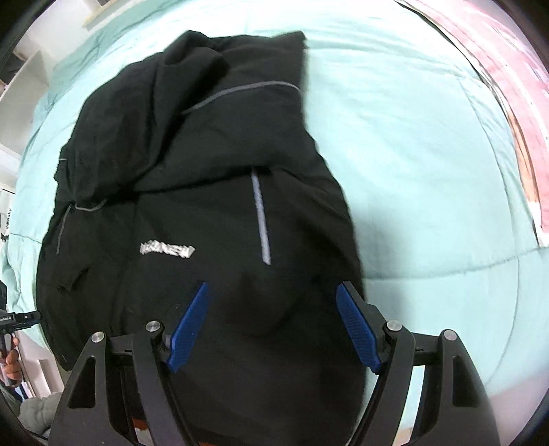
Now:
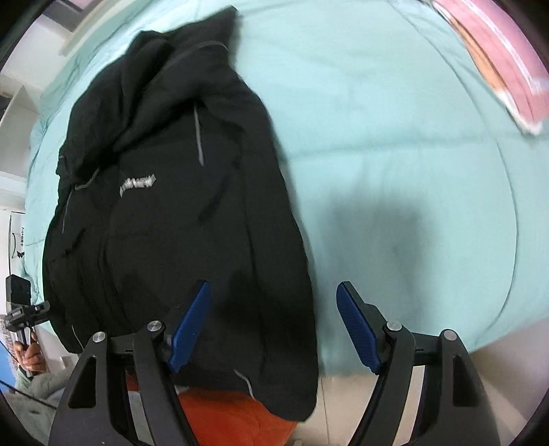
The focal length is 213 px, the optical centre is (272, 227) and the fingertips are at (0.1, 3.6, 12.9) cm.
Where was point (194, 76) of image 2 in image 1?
[265, 134]
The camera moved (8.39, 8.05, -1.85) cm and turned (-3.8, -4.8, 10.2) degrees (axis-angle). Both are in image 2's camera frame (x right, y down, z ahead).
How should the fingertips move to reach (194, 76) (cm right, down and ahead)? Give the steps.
In image 1: (265, 134)
Lens distortion: too large to triangulate
Estimated depth ≈ 19.3 cm
Right of the camera ≈ -9.3 cm
Down from the camera ≈ -17.9 cm
From the fingertips = (right, down, depth) - fingertips = (-9.3, -17.9, 19.3) - (0.1, 3.6, 12.9) = (-9.4, -21.5, 6.4) cm
Between the fingers? no
